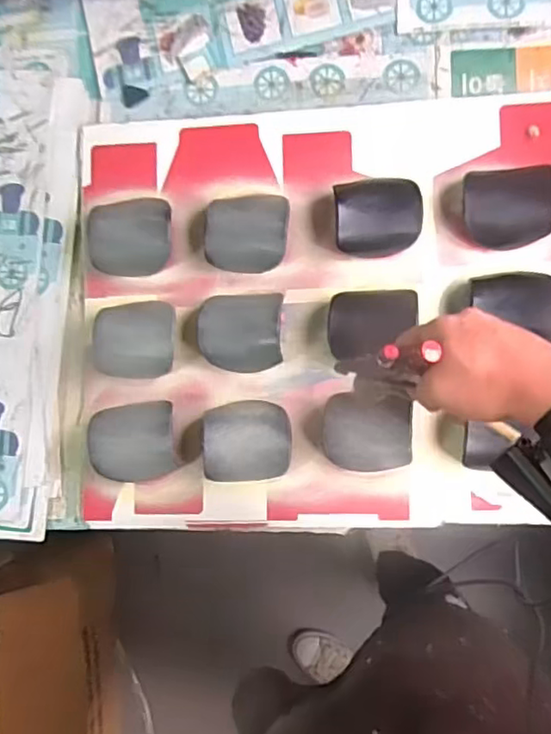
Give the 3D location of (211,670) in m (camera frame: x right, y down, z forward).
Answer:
(-0.160, 0.759, 1.501)

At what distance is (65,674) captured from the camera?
1005mm

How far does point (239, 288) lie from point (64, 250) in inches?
8.64

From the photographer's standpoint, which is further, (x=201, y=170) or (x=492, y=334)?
(x=201, y=170)

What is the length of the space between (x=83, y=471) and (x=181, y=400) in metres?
0.15

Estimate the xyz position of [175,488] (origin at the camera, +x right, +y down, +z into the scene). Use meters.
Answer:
(-0.112, 0.136, 0.681)

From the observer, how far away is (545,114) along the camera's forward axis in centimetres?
69.1

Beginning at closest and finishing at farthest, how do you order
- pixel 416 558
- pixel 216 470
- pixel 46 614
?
pixel 216 470 → pixel 46 614 → pixel 416 558

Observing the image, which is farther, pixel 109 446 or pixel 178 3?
pixel 178 3

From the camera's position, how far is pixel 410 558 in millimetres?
1319

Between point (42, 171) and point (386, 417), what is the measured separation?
1.649 feet

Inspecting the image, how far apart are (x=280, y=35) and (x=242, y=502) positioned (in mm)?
553

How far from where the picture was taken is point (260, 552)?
148.9cm

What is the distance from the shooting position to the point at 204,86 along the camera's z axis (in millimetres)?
748

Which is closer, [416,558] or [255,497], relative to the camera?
[255,497]

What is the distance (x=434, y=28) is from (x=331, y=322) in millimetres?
375

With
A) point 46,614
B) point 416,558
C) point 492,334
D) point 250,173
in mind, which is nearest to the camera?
point 492,334

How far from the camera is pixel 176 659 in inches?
58.50

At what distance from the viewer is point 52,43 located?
2.571 ft

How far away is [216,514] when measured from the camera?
2.214 feet

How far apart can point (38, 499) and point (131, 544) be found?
81.8cm

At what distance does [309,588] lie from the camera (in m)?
1.42

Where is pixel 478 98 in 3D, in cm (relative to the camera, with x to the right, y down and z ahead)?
(23.0, -30.5, 70.7)
